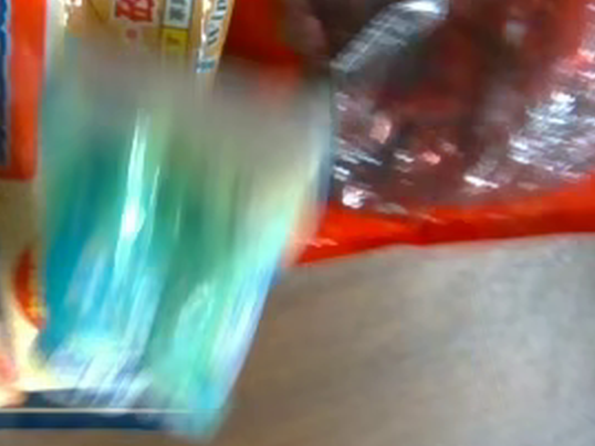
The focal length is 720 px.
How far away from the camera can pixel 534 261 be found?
0.244m

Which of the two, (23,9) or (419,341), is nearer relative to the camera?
(23,9)

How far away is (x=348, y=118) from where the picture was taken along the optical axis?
163 mm

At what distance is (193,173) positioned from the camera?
0.137 meters

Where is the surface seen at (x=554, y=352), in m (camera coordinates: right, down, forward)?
(0.088, 0.045, 0.264)

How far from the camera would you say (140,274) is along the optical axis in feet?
0.446

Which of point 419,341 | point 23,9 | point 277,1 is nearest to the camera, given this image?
point 23,9

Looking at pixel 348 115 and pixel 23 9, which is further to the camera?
pixel 348 115

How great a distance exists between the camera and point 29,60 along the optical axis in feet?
0.454

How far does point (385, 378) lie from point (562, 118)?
0.111 metres

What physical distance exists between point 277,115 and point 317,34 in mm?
21

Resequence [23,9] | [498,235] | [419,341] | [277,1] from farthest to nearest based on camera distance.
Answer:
[419,341] → [498,235] → [277,1] → [23,9]

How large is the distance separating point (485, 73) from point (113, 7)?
0.080 metres

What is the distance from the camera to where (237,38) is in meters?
0.157

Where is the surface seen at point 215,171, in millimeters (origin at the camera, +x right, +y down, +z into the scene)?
(-16, -10, 139)

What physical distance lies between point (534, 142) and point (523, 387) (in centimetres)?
12.5

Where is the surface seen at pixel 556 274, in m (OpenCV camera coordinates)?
(0.083, 0.017, 0.249)

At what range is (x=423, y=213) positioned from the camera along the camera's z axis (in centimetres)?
17.5

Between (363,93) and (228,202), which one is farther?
(363,93)

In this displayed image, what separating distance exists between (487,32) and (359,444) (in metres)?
0.153

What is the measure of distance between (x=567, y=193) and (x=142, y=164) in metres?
0.102

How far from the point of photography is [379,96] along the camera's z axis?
0.162 m

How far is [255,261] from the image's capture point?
0.470ft
